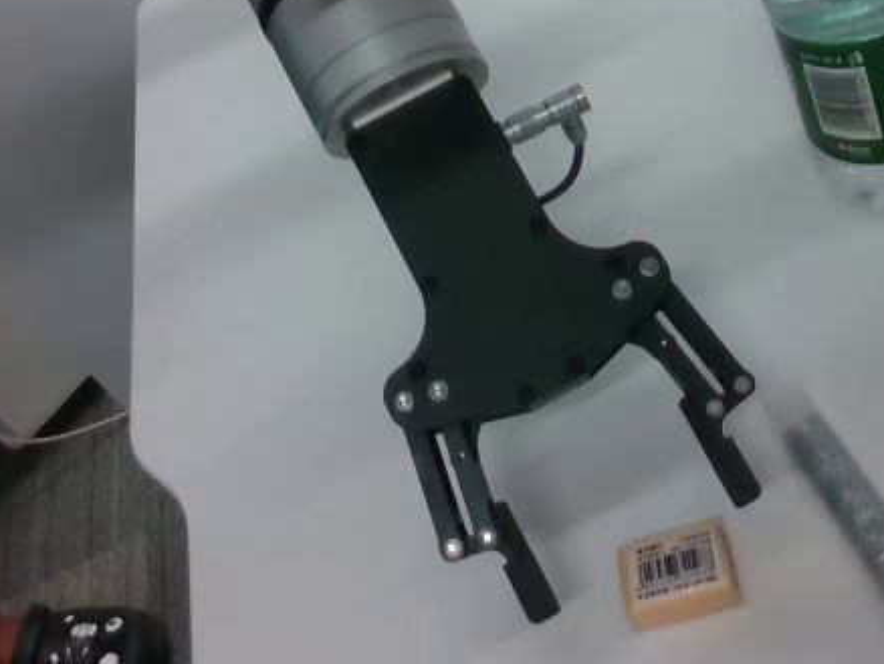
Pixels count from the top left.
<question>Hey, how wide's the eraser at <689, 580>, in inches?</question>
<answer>1.3 in.</answer>
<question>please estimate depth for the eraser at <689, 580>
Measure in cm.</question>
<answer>34.4 cm.</answer>
